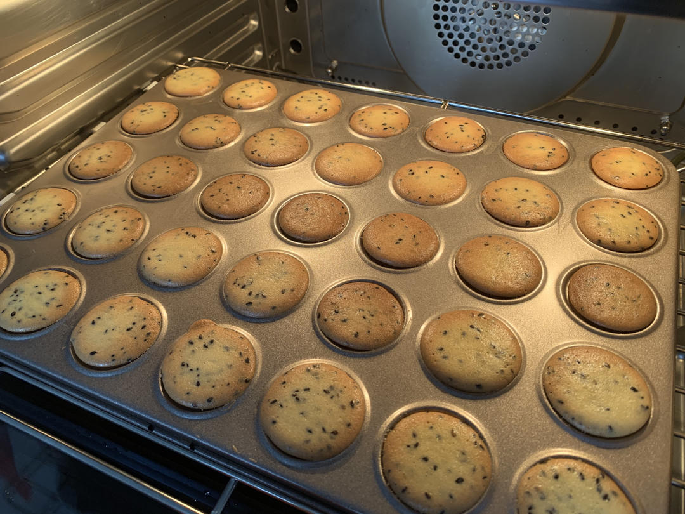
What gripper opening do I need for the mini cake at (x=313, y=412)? approx. 44 millimetres
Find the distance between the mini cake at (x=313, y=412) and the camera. approx. 263 millimetres
